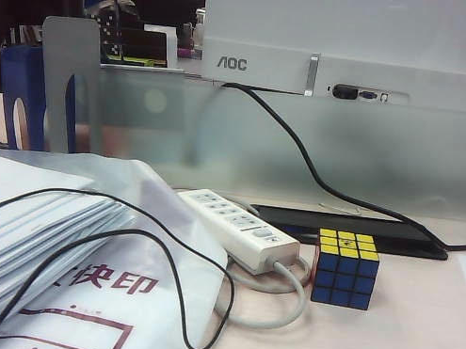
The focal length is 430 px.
> quick check: the colour cube at (346,267) or the white power strip at (240,229) closer to cam? Return JSON.
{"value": "colour cube"}
> How far is the colour cube at (346,267) to the white power strip at (240,229) (mm)? Return JSON.
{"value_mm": 127}
> Teleop here, how wide is the colour cube at (346,267) so I can set the jaws (mm)? Return JSON.
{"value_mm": 59}
